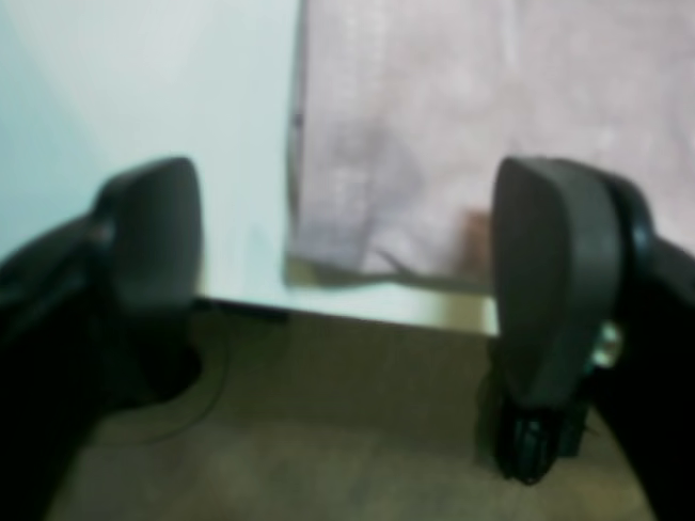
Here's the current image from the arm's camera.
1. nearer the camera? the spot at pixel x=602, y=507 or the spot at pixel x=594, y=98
The spot at pixel x=594, y=98
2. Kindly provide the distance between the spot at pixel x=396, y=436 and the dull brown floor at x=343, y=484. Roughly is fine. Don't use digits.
Twelve centimetres
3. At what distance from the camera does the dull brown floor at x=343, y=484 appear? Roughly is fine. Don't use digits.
Ninety-nine centimetres
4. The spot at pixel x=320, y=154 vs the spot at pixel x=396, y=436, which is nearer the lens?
The spot at pixel x=320, y=154
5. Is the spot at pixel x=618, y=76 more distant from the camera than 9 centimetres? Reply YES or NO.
YES
